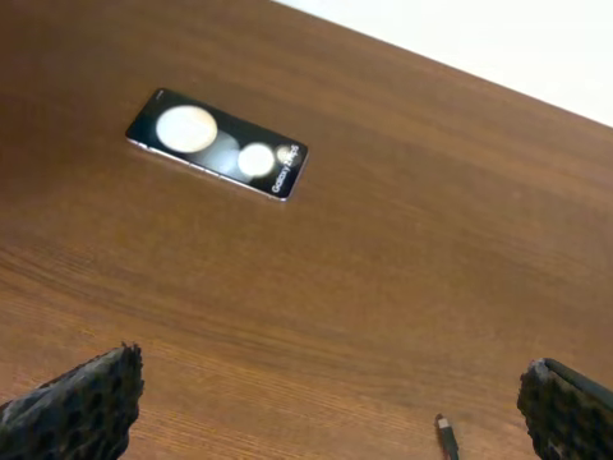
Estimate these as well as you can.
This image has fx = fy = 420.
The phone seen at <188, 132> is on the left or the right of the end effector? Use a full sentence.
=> Relative to the end effector, the phone seen at <188, 132> falls on the left.
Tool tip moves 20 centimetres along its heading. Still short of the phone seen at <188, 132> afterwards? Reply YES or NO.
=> YES
